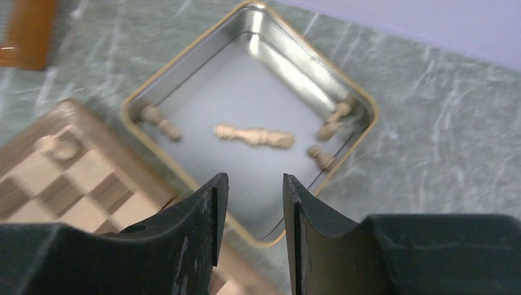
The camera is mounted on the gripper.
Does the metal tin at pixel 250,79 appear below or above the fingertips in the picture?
Above
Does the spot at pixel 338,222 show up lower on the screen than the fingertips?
Yes
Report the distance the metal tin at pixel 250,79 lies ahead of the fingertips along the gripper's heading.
18.0 cm
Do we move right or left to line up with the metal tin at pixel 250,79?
Left
